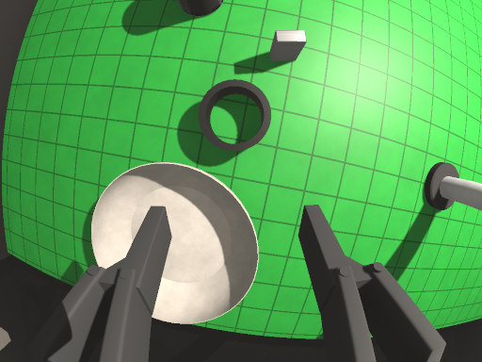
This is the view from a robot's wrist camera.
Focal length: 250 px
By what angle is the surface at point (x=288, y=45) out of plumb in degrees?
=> about 2 deg
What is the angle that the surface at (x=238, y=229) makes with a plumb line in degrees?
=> about 51 deg
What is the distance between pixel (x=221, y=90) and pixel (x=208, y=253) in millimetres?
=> about 245 millimeters
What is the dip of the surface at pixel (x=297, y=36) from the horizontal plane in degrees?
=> about 1 deg
